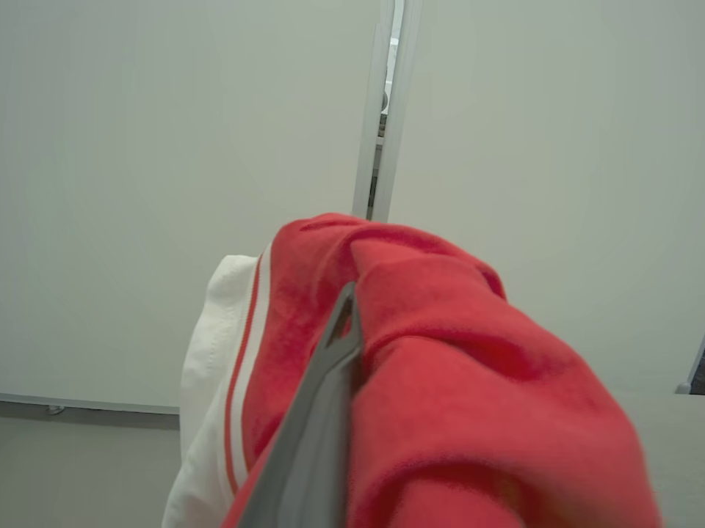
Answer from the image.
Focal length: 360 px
> Find the difference in distance from the camera, the spot at pixel (689, 166) versus the spot at pixel (153, 167). Report lengths in mm. A rough figure will do.
about 119 mm
> Find the difference in distance from the camera, the spot at pixel (652, 199) versus the spot at pixel (118, 198). Report lengths in mm. A rough figure will do.
about 123 mm
> What's the distance from my viewpoint to the spot at pixel (469, 58)? Report lengths in mm. A rough figure will do.
about 748 mm
> Give me the range from the camera to the spot at pixel (391, 213). Report lengths in mm. A rough figure will do.
about 794 mm
> Say how far the spot at pixel (391, 213) is from the spot at pixel (438, 21). Report lengths in mm. A rough figure will do.
about 406 mm
> Please tell me the depth of the spot at pixel (438, 21) as seen from the camera. Report lengths in mm. A rough figure will do.
about 726 mm
